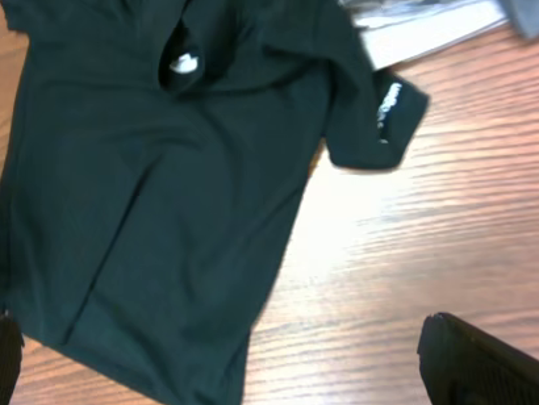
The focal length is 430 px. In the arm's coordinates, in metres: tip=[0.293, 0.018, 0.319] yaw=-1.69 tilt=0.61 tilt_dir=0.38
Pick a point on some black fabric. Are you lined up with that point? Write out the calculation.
Black fabric: at (154, 174)
Where the gripper would land, going straight down: (332, 249)
Offset right in the picture ≈ -0.192 m
Offset up in the picture ≈ 0.077 m
Picture right, in the arm's axes = (cos(yaw), sin(yaw)) = (cos(-1.69), sin(-1.69)) = (-0.119, -0.993)
Picture up, in the arm's axes = (-sin(yaw), cos(yaw)) = (0.993, -0.119)
Move = offset right * picture right + offset up * picture up = -0.192 * (-0.119, -0.993) + 0.077 * (0.993, -0.119) = (0.099, 0.181) m
New position = tip + move = (0.293, 0.018) + (0.099, 0.181) = (0.392, 0.199) m
Distance to move = sqrt(0.099^2 + 0.181^2) = 0.206 m
Lined up (within 0.02 m)? 0.206 >= 0.02, so no
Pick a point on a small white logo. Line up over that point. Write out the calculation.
Small white logo: at (391, 99)
Where the gripper would land, going straight down: (332, 249)
Offset right in the picture ≈ 0.055 m
Offset up in the picture ≈ 0.137 m
Picture right, in the arm's axes = (cos(yaw), sin(yaw)) = (cos(-1.69), sin(-1.69)) = (-0.119, -0.993)
Picture up, in the arm's axes = (-sin(yaw), cos(yaw)) = (0.993, -0.119)
Move = offset right * picture right + offset up * picture up = 0.055 * (-0.119, -0.993) + 0.137 * (0.993, -0.119) = (0.129, -0.071) m
New position = tip + move = (0.293, 0.018) + (0.129, -0.071) = (0.422, -0.053) m
Distance to move = sqrt(0.129^2 + (-0.071)^2) = 0.147 m
Already lined up (within 0.02 m)? 0.147 >= 0.02, so no
